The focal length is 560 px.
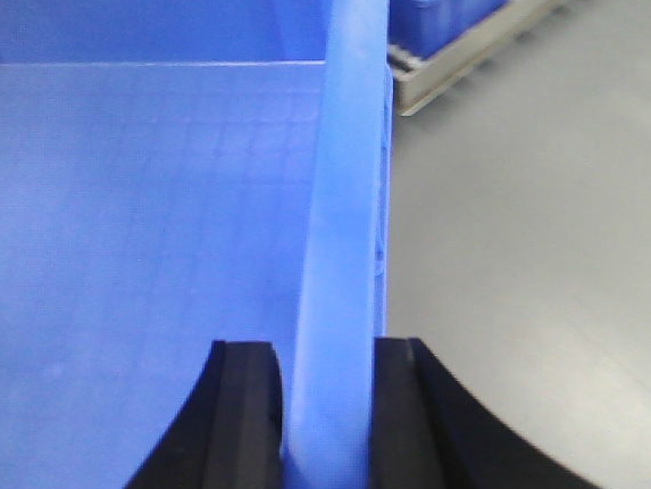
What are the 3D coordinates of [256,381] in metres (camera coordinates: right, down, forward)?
(-0.012, 0.024, 0.098)

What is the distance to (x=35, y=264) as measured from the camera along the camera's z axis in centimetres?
29.7

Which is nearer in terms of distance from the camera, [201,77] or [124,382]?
[124,382]

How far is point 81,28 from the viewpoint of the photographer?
1.098ft

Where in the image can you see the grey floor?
(539, 251)

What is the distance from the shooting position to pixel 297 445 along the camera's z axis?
9.9 cm

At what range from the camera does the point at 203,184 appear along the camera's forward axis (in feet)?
1.018

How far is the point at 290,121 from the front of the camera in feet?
1.152

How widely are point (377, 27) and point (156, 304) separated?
18.4 cm

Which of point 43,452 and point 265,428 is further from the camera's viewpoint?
point 43,452

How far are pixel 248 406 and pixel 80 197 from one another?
0.259m

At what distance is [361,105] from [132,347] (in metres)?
0.201

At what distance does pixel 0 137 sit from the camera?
349mm

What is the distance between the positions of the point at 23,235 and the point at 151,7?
16.0 centimetres

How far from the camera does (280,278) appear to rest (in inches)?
13.82

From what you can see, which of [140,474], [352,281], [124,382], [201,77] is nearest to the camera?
[140,474]

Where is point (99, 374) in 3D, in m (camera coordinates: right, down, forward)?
(-0.107, 0.061, 0.266)

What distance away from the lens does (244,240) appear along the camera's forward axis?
296mm
